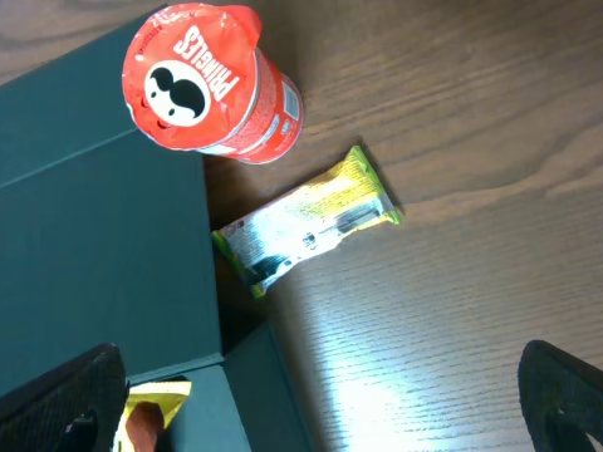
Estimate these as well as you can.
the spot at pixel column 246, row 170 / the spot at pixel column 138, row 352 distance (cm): 13.9
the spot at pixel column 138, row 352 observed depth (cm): 24.2
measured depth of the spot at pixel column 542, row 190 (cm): 25.3
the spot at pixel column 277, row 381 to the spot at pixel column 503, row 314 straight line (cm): 15.8
